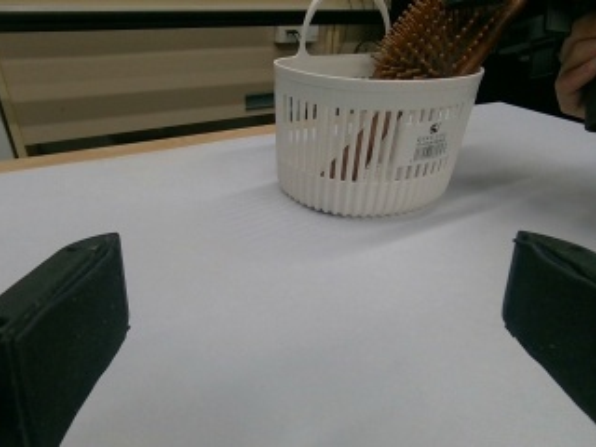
closer one? pixel (x=64, y=306) / the basket at (x=369, y=159)

Pixel (x=64, y=306) is nearer the lens.

What's the z-distance of pixel (x=84, y=380) from the camera?

Maybe 0.071 m.

Judging from the image, how far is pixel (x=84, y=380) from the basket at (x=369, y=159)?

roughly 0.240 m

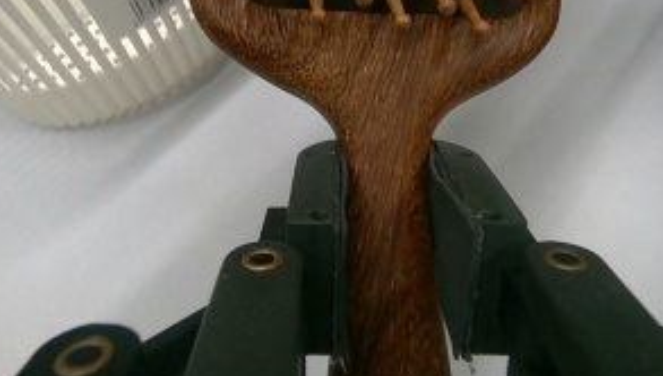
closer one? pixel (x=127, y=198) / the brown handle at (x=392, y=257)

The brown handle at (x=392, y=257) is nearer the lens.

What's the z-distance of the hairbrush at (x=388, y=19) from the camera?

Maybe 0.085 m.

Judging from the image, how far is the brown handle at (x=392, y=257) from pixel (x=440, y=302)?

roughly 0.011 m

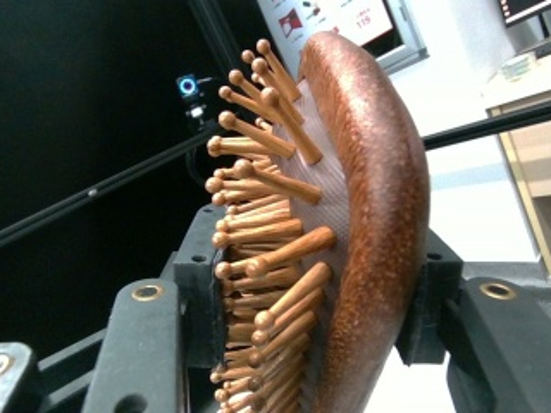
closer one? pixel (x=204, y=135) / pixel (x=124, y=245)

Pixel (x=124, y=245) is nearer the lens.

What's the z-distance of pixel (x=123, y=217) from the camera?

Maybe 1.261 m.

Judging from the image, how far is pixel (x=357, y=312) from pixel (x=123, y=217)?

roughly 1.306 m

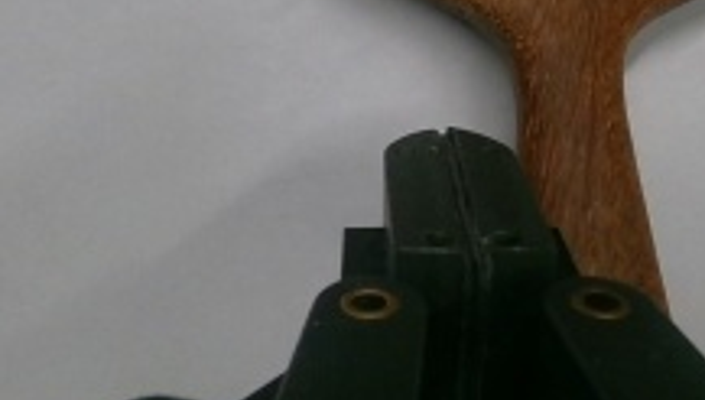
closer one? the brush handle at (x=576, y=151) / pixel (x=417, y=43)

The brush handle at (x=576, y=151) is nearer the lens.

What's the z-distance of pixel (x=320, y=222) from the camera?

Maybe 0.116 m.

Judging from the image, how far is pixel (x=320, y=222) from the brush handle at (x=576, y=151)?

roughly 0.043 m

